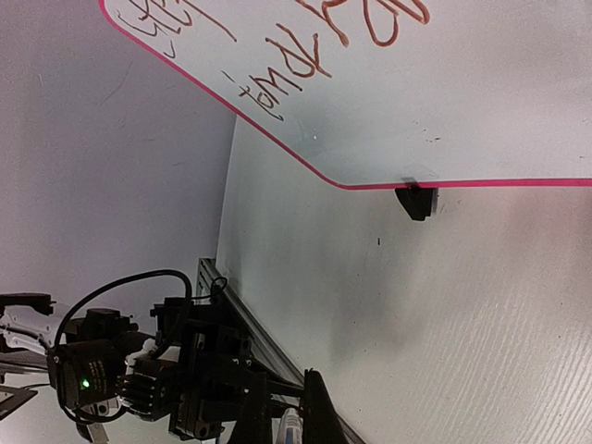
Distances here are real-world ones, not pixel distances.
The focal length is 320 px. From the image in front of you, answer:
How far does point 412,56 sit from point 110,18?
23.2 cm

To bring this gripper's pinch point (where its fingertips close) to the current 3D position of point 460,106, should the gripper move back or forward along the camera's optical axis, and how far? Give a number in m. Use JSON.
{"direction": "forward", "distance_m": 0.037}

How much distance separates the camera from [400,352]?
0.25 meters

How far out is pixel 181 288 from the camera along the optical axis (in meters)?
0.75

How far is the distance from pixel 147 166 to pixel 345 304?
1.721 ft

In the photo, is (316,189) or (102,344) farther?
(316,189)

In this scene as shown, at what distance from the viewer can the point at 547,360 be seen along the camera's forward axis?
0.460 ft

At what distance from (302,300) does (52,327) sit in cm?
33.3

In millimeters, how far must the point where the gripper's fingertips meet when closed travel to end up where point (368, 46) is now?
139

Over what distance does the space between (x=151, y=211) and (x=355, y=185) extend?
1.733 feet

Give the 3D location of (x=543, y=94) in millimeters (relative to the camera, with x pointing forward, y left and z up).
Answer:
(94, -104, 52)

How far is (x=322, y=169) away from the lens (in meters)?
0.28

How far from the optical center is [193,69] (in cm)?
22.2

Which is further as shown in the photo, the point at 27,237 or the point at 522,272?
the point at 27,237

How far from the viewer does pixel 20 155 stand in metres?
0.49

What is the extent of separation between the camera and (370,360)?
282 millimetres

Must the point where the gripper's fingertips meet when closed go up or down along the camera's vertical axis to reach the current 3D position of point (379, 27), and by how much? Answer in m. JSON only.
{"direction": "up", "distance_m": 0.133}

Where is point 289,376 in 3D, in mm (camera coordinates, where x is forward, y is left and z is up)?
(397, 0, -208)

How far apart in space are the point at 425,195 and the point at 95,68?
2.171 ft

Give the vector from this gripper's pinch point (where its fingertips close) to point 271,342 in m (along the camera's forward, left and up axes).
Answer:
(0.370, 0.029, -0.132)

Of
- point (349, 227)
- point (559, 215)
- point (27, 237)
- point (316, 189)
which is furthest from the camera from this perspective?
point (27, 237)

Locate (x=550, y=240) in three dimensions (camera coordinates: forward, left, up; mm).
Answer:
(150, -161, -11)

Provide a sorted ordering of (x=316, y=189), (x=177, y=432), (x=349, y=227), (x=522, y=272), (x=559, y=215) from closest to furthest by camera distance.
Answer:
(x=559, y=215)
(x=522, y=272)
(x=177, y=432)
(x=349, y=227)
(x=316, y=189)

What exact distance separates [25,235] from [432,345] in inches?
30.00

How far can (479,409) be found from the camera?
175 mm

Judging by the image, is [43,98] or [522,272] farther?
[43,98]

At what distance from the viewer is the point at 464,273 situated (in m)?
0.20
